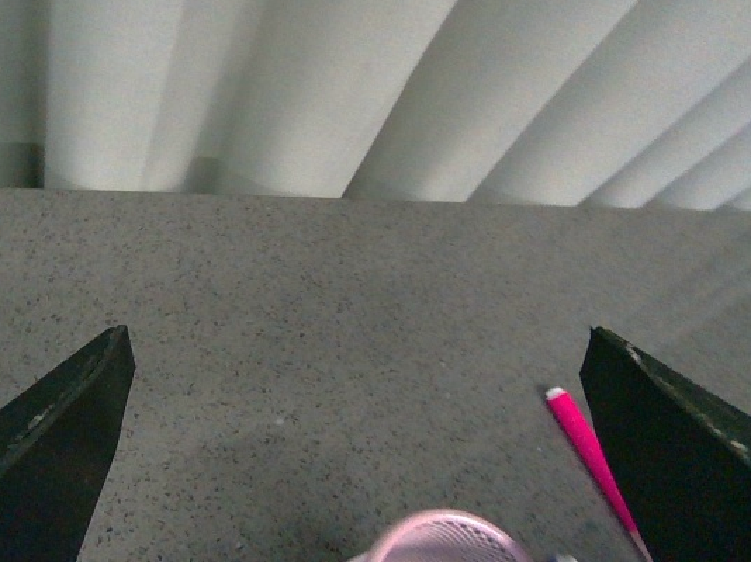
Q: How much reach is still needed along the approach axis to get level with the pink pen?
A: 0.217 metres
Q: Relative to my gripper, is the pink pen on the left or the right?
A: right
